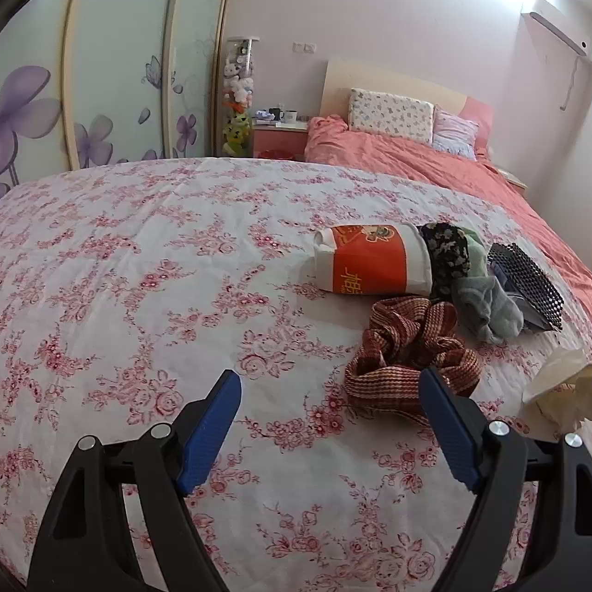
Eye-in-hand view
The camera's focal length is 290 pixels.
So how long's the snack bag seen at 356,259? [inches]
About 3.3 inches
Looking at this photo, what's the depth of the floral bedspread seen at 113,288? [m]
About 0.184 meters
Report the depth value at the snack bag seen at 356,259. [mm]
About 201 millimeters
